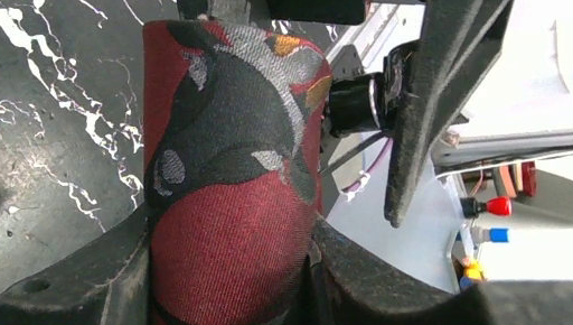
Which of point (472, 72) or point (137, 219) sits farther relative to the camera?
point (472, 72)

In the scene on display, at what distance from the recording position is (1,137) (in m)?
0.253

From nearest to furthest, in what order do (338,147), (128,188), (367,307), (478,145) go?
(367,307), (128,188), (338,147), (478,145)

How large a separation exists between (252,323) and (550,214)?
3387 mm

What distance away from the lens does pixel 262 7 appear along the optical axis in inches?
7.16

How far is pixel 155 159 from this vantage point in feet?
0.295

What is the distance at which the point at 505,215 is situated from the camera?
100.0cm

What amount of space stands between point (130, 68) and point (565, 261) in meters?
3.125

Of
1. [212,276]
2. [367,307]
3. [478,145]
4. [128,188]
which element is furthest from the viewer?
[478,145]

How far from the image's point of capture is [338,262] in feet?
0.293

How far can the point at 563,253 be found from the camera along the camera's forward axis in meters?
2.930

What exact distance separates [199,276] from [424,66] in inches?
3.16

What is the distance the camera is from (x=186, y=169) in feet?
0.281

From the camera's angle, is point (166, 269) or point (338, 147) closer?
point (166, 269)

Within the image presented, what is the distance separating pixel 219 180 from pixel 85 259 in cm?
2.9

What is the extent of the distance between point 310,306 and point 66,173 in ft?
0.745

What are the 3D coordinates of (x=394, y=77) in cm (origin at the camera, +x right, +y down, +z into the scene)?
(10.1, -8.0, 46.8)

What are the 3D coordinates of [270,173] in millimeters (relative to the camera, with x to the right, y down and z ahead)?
(-3, 2, 85)

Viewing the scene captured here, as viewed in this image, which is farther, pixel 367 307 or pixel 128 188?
pixel 128 188

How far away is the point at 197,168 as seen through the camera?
85 millimetres

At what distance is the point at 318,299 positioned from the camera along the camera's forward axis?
0.094 m

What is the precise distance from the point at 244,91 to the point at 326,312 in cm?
4.2

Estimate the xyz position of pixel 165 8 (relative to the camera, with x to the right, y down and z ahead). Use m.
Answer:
(-0.094, -0.119, 0.360)
